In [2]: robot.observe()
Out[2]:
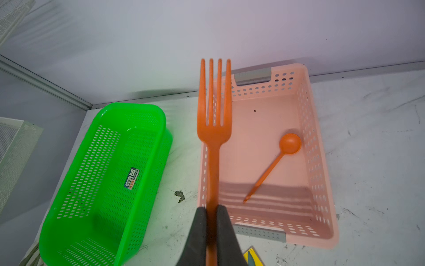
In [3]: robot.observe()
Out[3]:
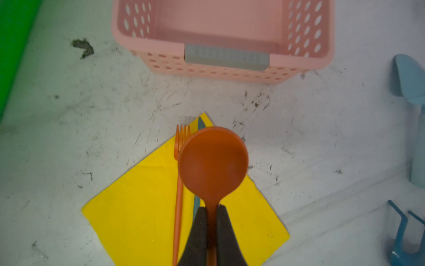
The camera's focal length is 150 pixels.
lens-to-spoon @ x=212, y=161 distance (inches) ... 3.4
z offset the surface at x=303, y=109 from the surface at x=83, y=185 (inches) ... 1.3
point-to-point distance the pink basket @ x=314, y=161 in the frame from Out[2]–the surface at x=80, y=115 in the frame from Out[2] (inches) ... 33.8
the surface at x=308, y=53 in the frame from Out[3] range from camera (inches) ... 6.7
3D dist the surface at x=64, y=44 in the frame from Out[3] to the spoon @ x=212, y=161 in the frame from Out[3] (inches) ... 10.5
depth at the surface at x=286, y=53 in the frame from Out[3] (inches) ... 8.5
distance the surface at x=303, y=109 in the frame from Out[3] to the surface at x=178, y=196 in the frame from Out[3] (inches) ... 8.5
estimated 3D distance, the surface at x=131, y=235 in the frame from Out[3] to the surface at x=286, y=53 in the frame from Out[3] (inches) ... 12.3
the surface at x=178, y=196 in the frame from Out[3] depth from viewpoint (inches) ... 7.8
